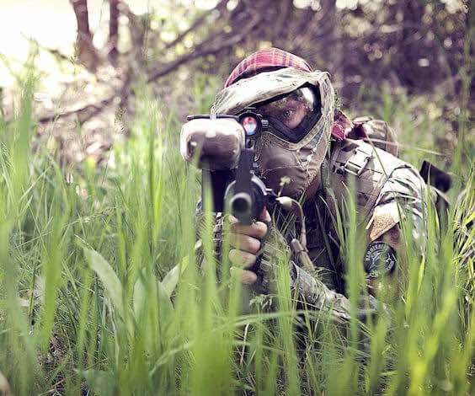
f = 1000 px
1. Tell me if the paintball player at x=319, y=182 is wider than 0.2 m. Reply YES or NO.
YES.
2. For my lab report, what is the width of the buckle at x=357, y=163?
0.04 m.
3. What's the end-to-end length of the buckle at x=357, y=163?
0.06 m.
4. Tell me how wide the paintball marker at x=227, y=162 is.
0.13 m.
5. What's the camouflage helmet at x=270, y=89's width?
0.25 m.
